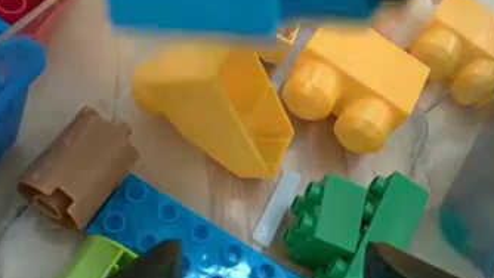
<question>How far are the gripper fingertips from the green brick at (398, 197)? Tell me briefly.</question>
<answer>12.5 centimetres away.</answer>
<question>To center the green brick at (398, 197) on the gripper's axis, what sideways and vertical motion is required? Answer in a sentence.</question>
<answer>Shift 6.5 centimetres right and 2.7 centimetres down.</answer>
